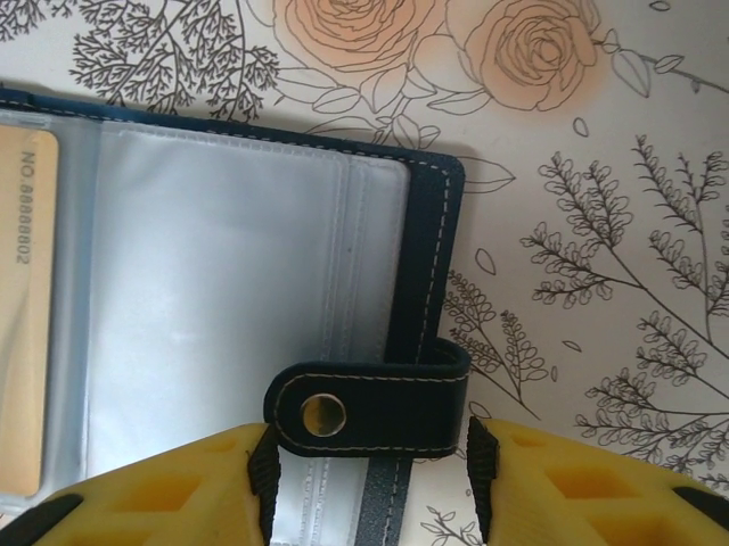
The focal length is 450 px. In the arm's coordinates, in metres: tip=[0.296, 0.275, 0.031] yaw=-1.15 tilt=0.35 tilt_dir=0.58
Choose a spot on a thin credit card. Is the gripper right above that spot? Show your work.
Thin credit card: at (29, 150)
Spot straight below the gripper: (373, 441)
Gap right in the image: about -0.075 m
Gap up in the image: about 0.063 m
Image right, in the arm's axes = (cos(yaw), sin(yaw)) = (cos(-1.15), sin(-1.15)) = (0.408, -0.913)
Image up, in the arm's axes = (-sin(yaw), cos(yaw)) = (0.913, 0.408)
Move = gap right * image right + gap up * image up = -0.075 * (0.408, -0.913) + 0.063 * (0.913, 0.408) = (0.027, 0.094) m
New position = tip + move = (0.296, 0.275) + (0.027, 0.094) = (0.323, 0.369) m
Length of the move = sqrt(0.027^2 + 0.094^2) = 0.098 m
Lined up (within 0.02 m)? 0.098 >= 0.02, so no
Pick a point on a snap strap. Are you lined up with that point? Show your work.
Snap strap: at (327, 408)
Spot straight below the gripper: (373, 441)
Gap right in the image: about -0.009 m
Gap up in the image: about 0.009 m
Image right, in the arm's axes = (cos(yaw), sin(yaw)) = (cos(-1.15), sin(-1.15)) = (0.408, -0.913)
Image up, in the arm's axes = (-sin(yaw), cos(yaw)) = (0.913, 0.408)
Move = gap right * image right + gap up * image up = -0.009 * (0.408, -0.913) + 0.009 * (0.913, 0.408) = (0.005, 0.012) m
New position = tip + move = (0.296, 0.275) + (0.005, 0.012) = (0.301, 0.287) m
Length of the move = sqrt(0.005^2 + 0.012^2) = 0.013 m
Lined up (within 0.02 m)? 0.013 < 0.02, so yes
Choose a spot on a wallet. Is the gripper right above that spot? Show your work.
Wallet: at (246, 273)
Spot straight below the gripper: (373, 441)
Gap right in the image: about -0.029 m
Gap up in the image: about 0.035 m
Image right, in the arm's axes = (cos(yaw), sin(yaw)) = (cos(-1.15), sin(-1.15)) = (0.408, -0.913)
Image up, in the arm's axes = (-sin(yaw), cos(yaw)) = (0.913, 0.408)
Move = gap right * image right + gap up * image up = -0.029 * (0.408, -0.913) + 0.035 * (0.913, 0.408) = (0.020, 0.041) m
New position = tip + move = (0.296, 0.275) + (0.020, 0.041) = (0.316, 0.316) m
Length of the move = sqrt(0.020^2 + 0.041^2) = 0.046 m
Lined up (within 0.02 m)? 0.046 >= 0.02, so no
